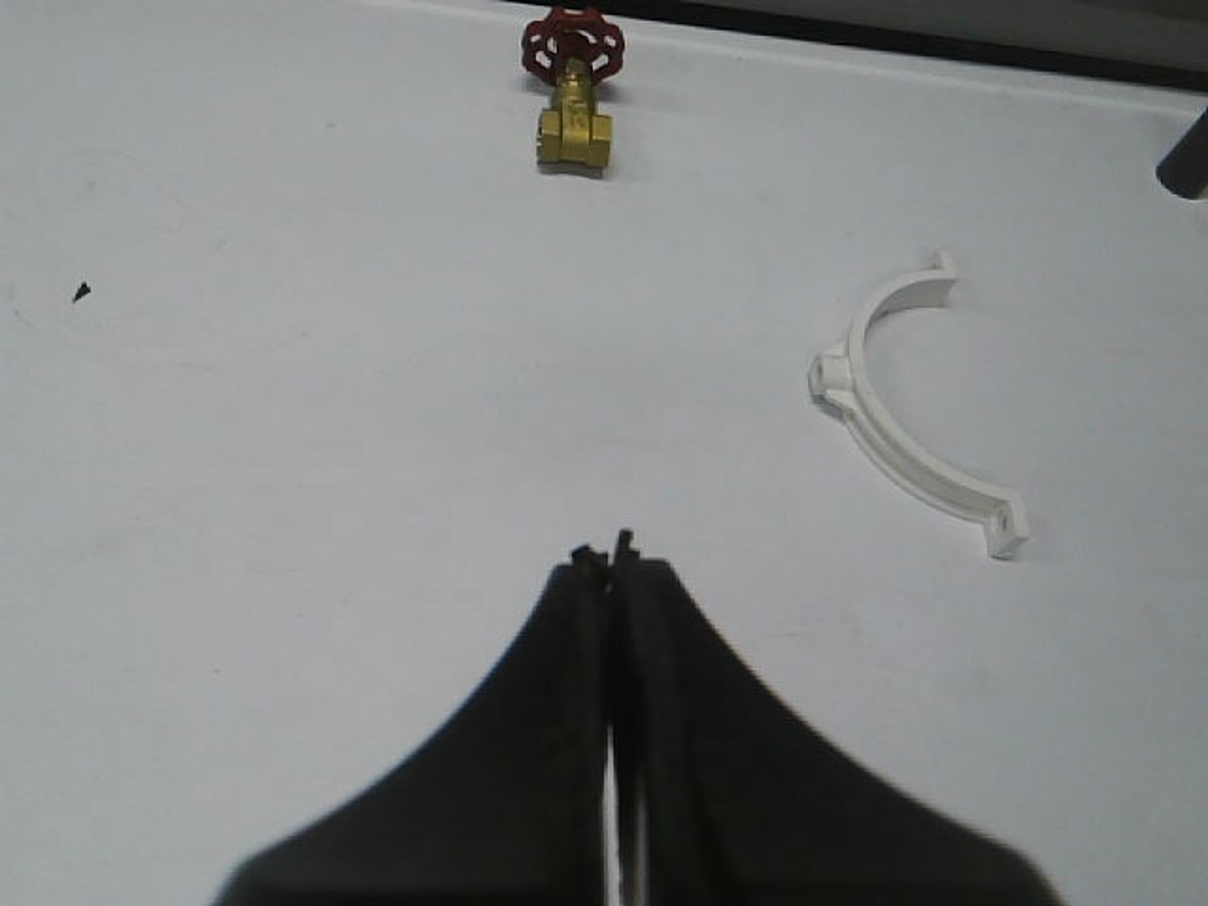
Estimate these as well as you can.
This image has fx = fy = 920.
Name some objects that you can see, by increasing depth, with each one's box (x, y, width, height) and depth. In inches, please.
white curved plastic part: [808, 251, 221, 308]; 15.5 in
brass valve: [521, 8, 104, 160]; 18.3 in

